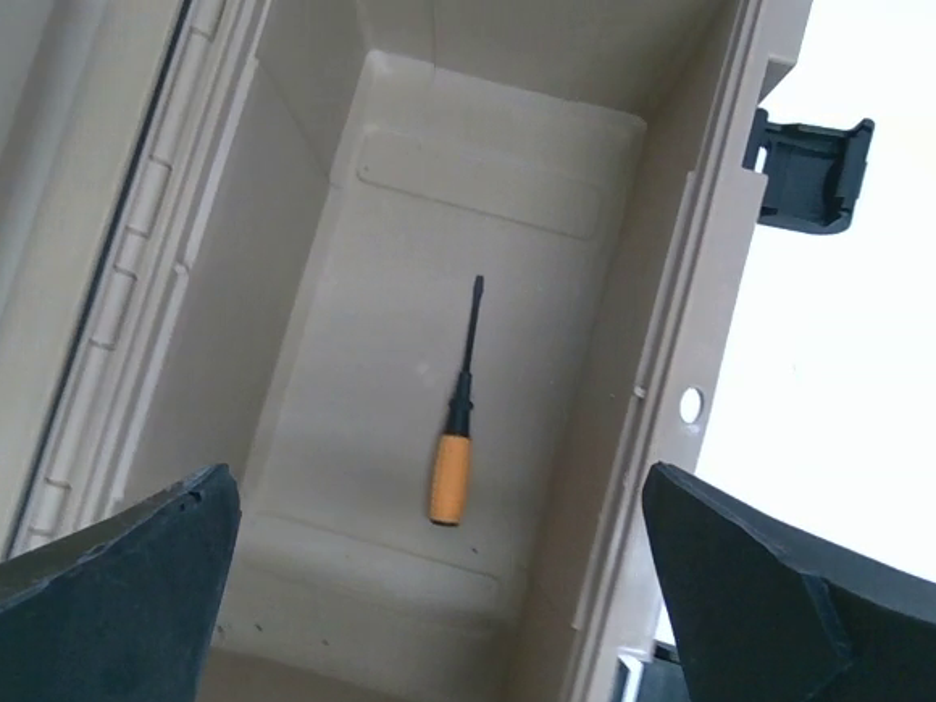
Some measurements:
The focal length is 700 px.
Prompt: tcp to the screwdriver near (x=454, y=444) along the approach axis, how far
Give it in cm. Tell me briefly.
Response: The along-axis distance from the fingertips to the screwdriver near (x=454, y=444) works out to 17.2 cm.

